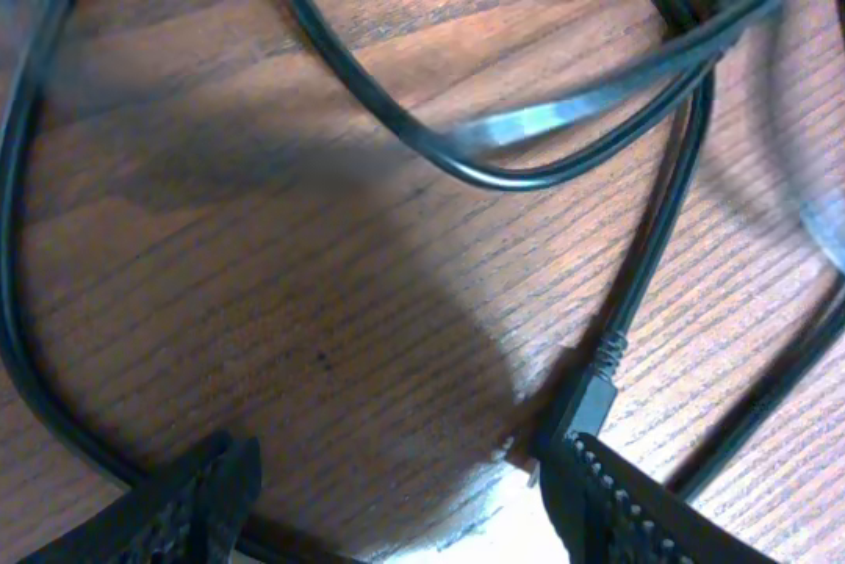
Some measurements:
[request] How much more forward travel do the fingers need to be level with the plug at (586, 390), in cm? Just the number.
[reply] 1.5
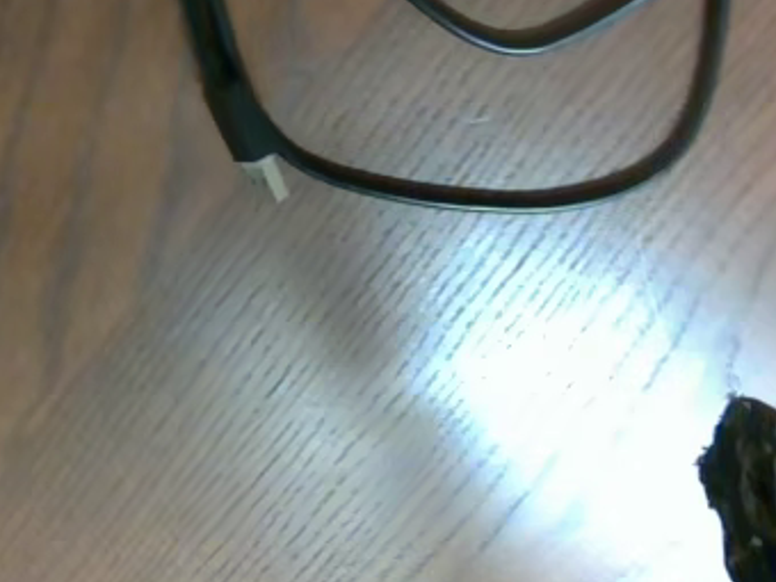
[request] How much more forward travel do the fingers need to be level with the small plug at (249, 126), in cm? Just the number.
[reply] 11.7
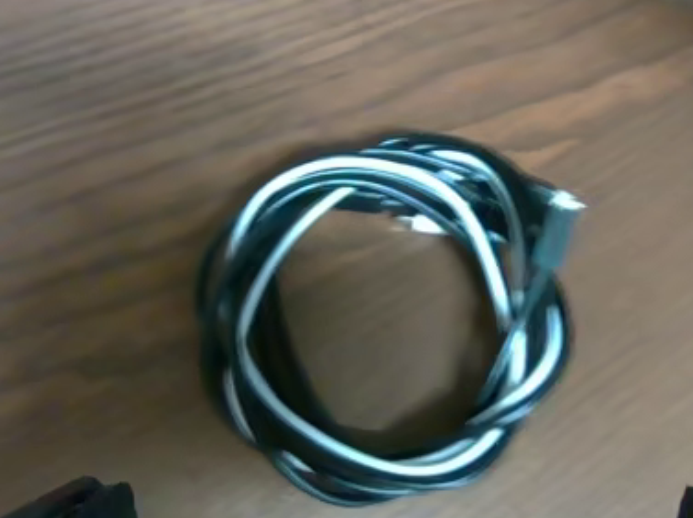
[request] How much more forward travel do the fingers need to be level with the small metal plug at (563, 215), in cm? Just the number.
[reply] 12.0
